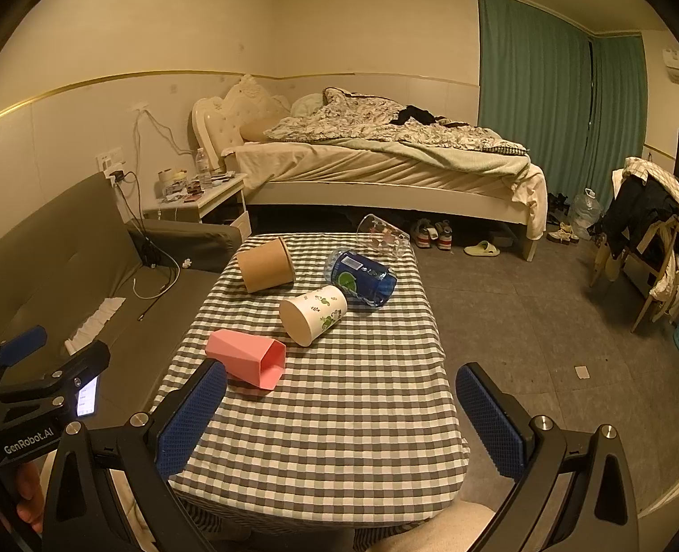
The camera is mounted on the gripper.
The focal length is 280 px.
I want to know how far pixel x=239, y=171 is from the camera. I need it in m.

1.50 m

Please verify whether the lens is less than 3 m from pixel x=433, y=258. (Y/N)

Y

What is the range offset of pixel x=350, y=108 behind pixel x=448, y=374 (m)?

0.86 m

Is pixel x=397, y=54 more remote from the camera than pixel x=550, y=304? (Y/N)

Y

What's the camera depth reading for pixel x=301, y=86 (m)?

2.40 m

